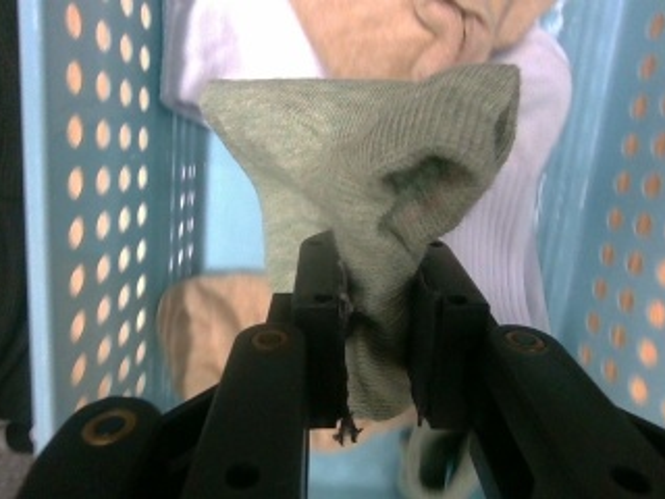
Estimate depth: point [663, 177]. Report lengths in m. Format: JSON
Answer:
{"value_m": 0.168}
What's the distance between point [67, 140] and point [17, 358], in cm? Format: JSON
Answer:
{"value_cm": 19.0}
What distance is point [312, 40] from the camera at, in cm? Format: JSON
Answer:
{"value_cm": 17.6}
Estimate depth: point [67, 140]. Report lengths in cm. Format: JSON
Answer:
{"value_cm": 12.7}
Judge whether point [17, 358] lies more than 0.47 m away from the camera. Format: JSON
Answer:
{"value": false}
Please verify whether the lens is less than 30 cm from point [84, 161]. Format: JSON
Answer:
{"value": true}
